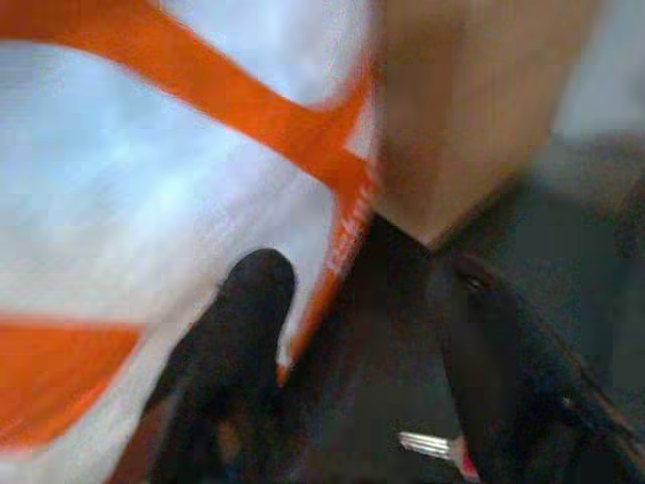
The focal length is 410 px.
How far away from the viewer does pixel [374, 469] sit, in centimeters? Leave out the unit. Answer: 22.4
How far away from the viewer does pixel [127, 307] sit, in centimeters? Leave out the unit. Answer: 12.4
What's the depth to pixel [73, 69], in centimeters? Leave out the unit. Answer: 9.0
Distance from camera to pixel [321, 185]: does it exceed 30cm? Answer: No.
